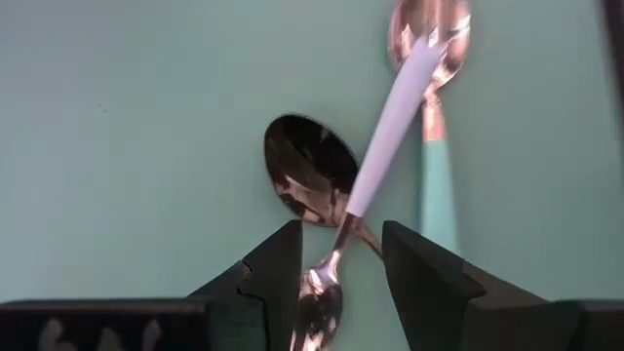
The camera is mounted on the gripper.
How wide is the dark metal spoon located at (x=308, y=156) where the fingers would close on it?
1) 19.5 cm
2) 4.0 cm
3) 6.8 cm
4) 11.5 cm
2) 4.0 cm

